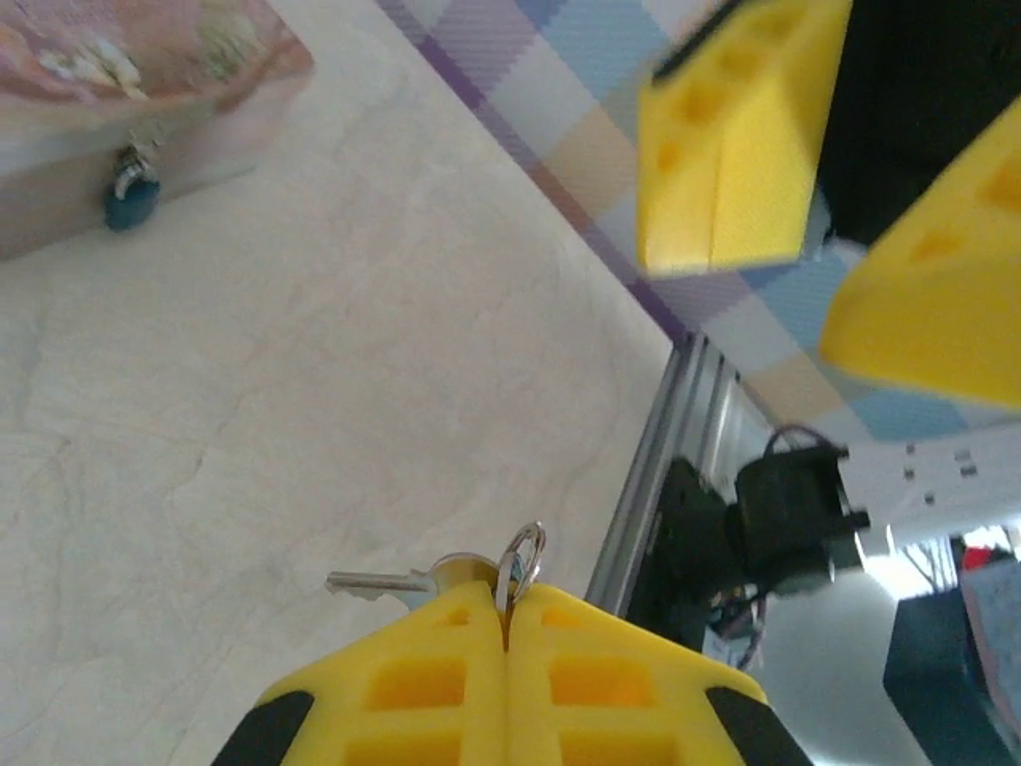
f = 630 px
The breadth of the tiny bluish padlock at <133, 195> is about 2.3 centimeters.
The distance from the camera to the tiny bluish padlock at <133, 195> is 29.4 centimeters.
